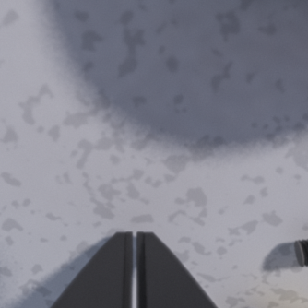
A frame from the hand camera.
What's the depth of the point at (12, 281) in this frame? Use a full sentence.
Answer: The point at (12, 281) is at a depth of 13.3 cm.
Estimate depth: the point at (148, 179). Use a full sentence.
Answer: Seen from the camera, the point at (148, 179) lies at a depth of 11.2 cm.
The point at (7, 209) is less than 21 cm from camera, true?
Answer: yes
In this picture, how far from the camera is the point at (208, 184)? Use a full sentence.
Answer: The point at (208, 184) is at a depth of 11.3 cm.
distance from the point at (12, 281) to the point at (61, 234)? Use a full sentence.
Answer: As the crow flies, the point at (12, 281) to the point at (61, 234) is 2.9 cm.
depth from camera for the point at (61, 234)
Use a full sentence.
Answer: The camera sees the point at (61, 234) at a depth of 12.2 cm.
